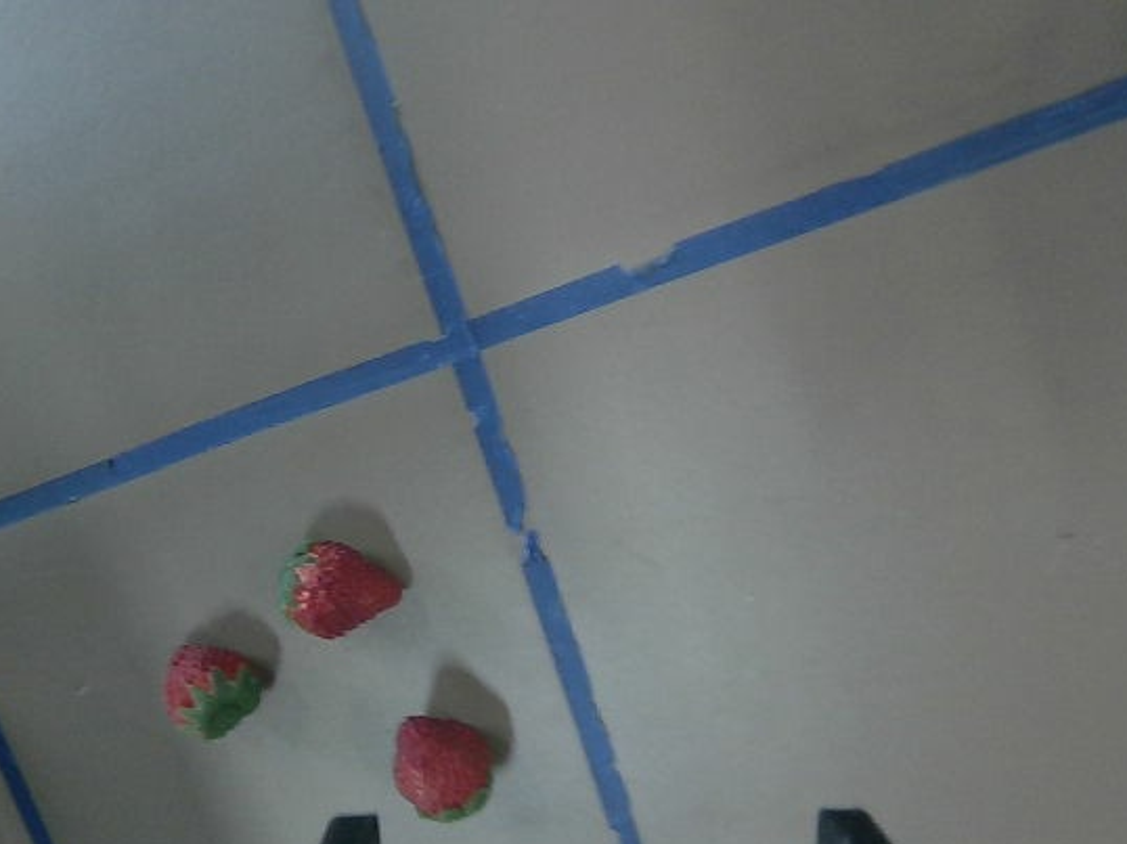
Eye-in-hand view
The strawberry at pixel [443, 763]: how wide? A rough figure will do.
About 3 cm, judging by the image.
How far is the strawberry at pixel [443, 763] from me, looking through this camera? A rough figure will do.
I'd estimate 31 cm.
